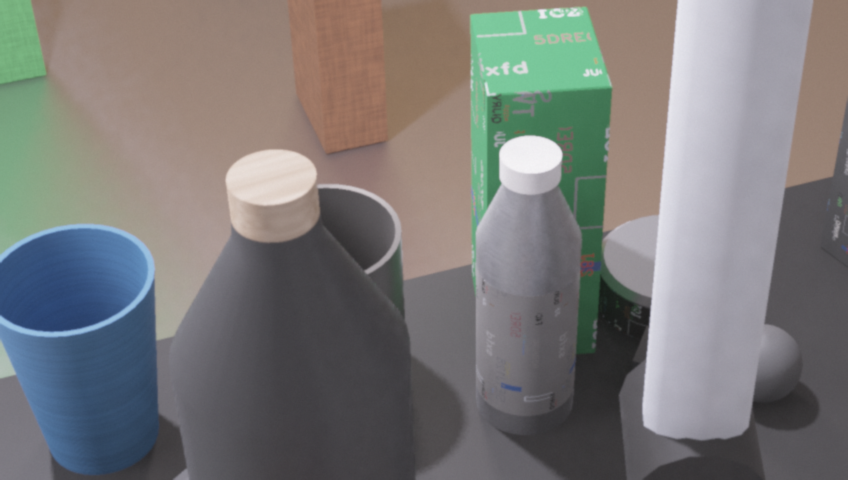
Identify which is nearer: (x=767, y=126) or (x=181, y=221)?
(x=767, y=126)

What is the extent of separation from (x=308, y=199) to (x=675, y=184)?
0.522ft

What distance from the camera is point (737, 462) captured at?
66.2 centimetres

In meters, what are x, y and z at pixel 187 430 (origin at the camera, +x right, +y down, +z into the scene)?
(-0.085, 0.069, 0.558)

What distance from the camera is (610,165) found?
2497 millimetres

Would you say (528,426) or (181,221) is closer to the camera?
(528,426)

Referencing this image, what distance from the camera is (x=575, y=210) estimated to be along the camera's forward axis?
0.822 metres

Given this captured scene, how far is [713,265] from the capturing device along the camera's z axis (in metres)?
0.605

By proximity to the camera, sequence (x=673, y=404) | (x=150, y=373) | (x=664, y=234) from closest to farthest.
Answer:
(x=664, y=234), (x=673, y=404), (x=150, y=373)

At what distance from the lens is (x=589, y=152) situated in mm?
798

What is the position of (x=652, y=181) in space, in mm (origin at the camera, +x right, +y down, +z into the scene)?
(363, -93, 2462)

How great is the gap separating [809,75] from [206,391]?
2293 millimetres

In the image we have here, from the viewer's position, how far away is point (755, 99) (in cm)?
55.5

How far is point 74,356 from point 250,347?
0.847ft

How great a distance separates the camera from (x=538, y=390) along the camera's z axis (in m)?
0.823

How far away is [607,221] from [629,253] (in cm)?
149.3

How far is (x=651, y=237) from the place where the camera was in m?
0.916

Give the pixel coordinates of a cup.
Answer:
(91, 366)
